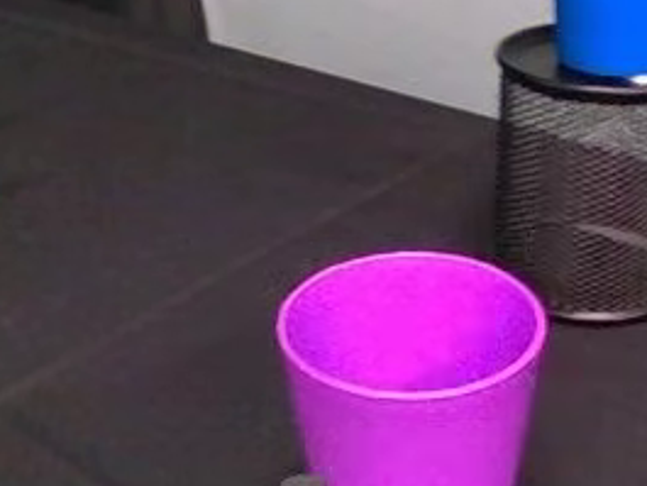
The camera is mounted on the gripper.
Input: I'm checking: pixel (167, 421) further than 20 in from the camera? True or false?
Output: false
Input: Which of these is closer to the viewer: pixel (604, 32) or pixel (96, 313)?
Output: pixel (604, 32)
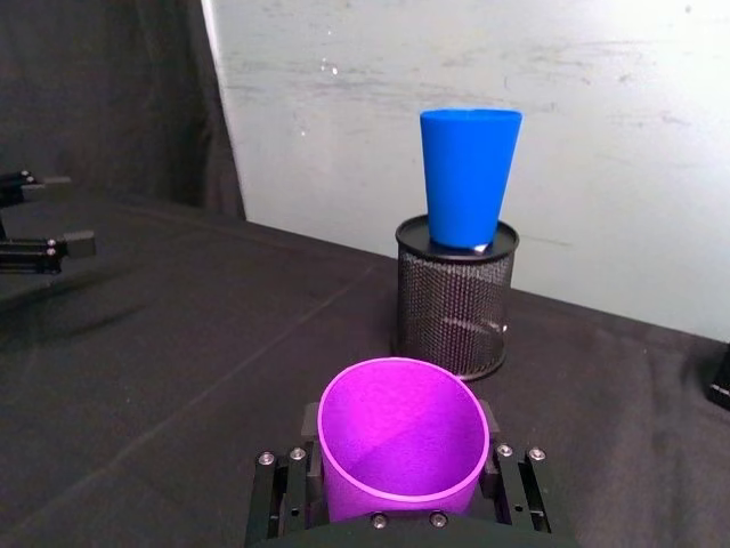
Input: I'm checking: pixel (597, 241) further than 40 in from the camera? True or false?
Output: false
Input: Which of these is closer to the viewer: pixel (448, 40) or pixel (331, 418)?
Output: pixel (331, 418)
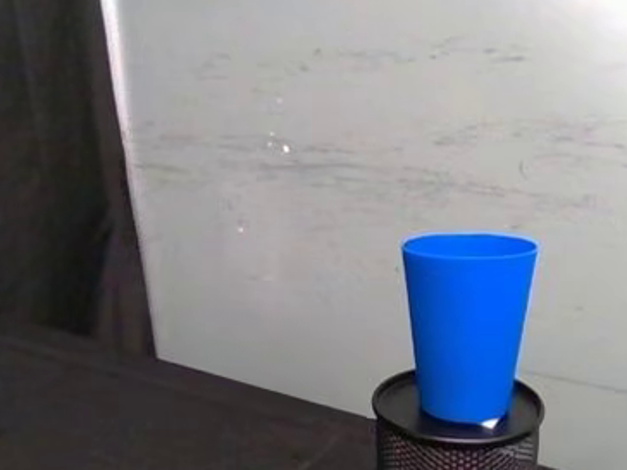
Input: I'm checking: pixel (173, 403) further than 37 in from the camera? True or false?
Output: false
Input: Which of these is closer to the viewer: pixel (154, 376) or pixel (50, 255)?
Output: pixel (154, 376)
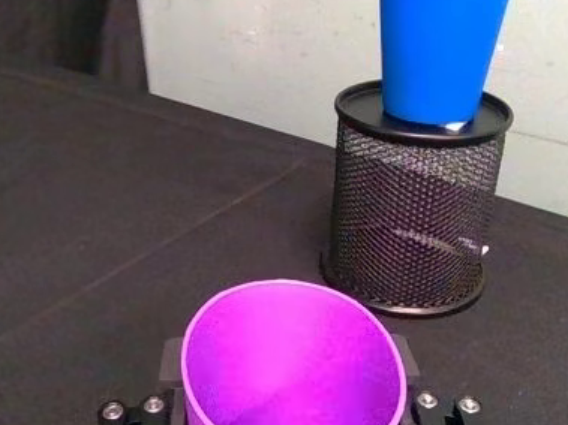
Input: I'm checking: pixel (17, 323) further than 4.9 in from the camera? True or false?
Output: true
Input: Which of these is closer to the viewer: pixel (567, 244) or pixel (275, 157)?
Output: pixel (567, 244)
